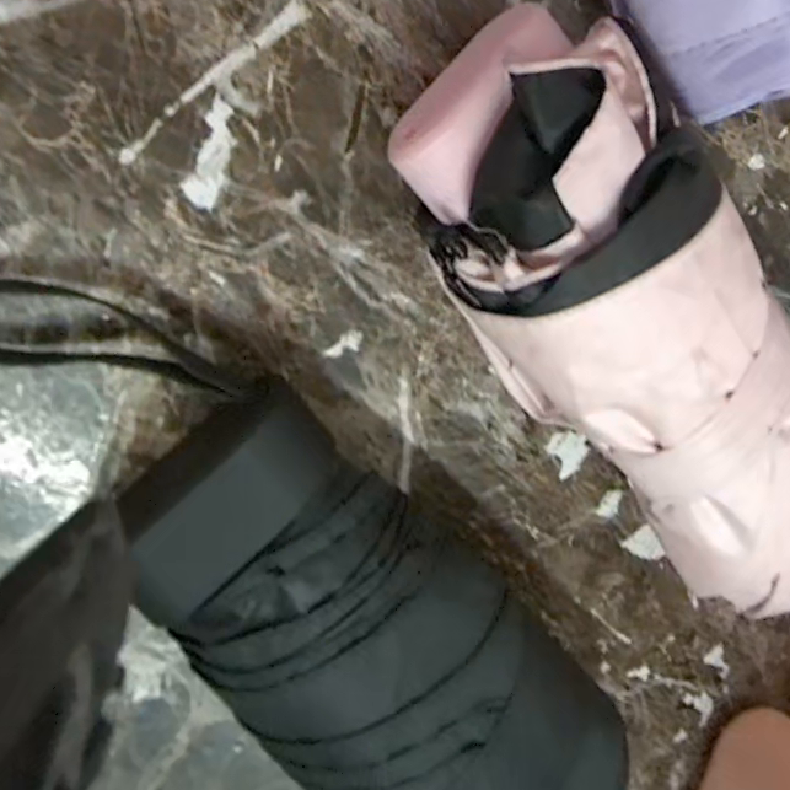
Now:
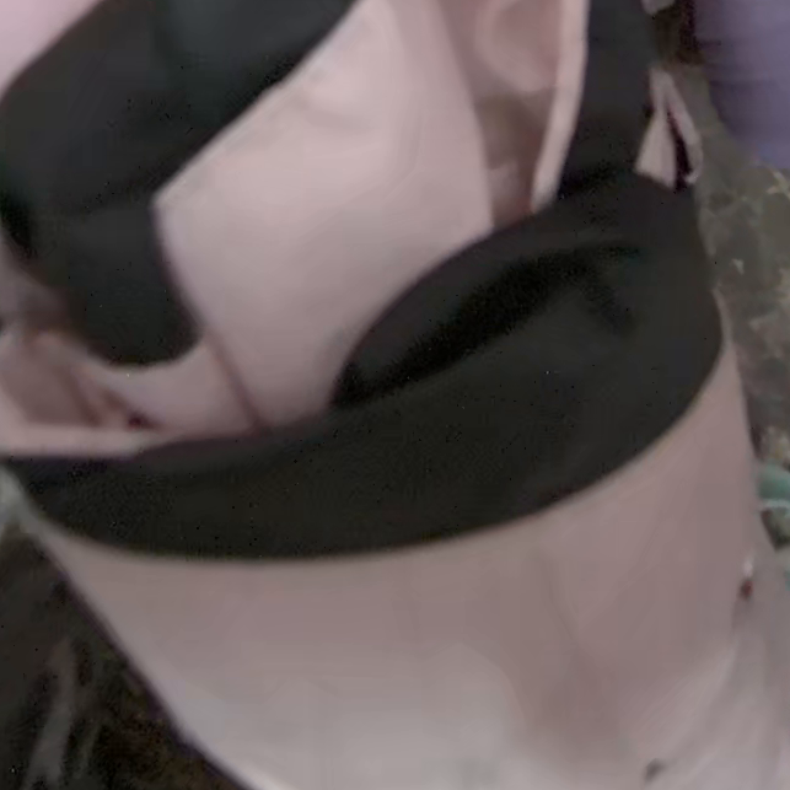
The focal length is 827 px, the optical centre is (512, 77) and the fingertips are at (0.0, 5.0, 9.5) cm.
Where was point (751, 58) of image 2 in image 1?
[680, 83]
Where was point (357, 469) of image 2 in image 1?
[635, 241]
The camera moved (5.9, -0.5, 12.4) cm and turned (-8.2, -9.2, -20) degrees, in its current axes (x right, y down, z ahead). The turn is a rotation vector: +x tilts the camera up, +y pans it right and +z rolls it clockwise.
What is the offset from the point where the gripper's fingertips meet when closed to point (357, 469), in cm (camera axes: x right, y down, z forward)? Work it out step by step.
Match in image 1: (635, 241)
Lens distortion: small
Without the rotation = (635, 241) rotated by (8.2, 9.2, 20) degrees = (724, 181)
Parallax in x = 724 - 357 = 367 px
Pixels from centre = 724 - 512 = 212 px
Depth = (focal length × move right - pixels from centre × move ahead) / parallax = (827 × 5.9 - 212 × 12.4) / 367 = (4879.3 - 2628.8) / 367 = 2250.5 / 367 = 6.1 cm
Right of the camera ≈ -1.1 cm
Down from the camera ≈ 2.7 cm
From the fingertips = (right, down, depth) - fingertips = (-1.1, 2.7, 6.1) - (0.0, 5.0, 9.5) = (-1.1, -2.3, -3.4) cm
Between the fingers? no
